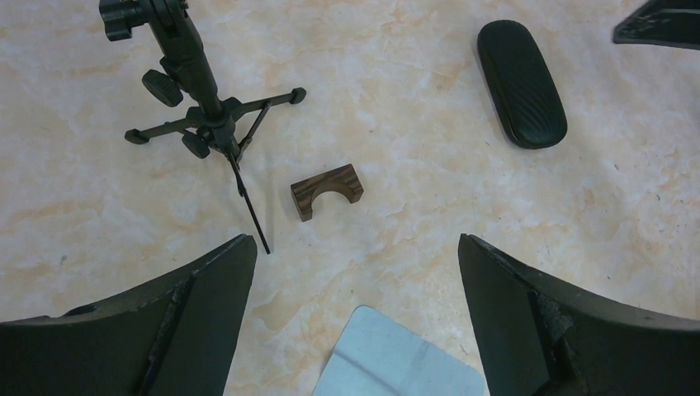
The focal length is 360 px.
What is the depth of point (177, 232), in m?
0.320
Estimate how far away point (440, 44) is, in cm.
42.4
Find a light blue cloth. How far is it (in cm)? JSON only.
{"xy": [385, 362], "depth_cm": 31.0}
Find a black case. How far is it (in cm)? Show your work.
Position in the image: (516, 72)
Endpoints: (491, 95), (549, 74)
Size in pixels = sqrt((549 - 491)**2 + (95 - 74)**2) = 62 px
Actual size ~ 6.6 cm
Distance from the camera = focal length * actual size / size in pixels = 360 * 6.6 / 62 = 38.3 cm
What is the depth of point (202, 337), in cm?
9.9
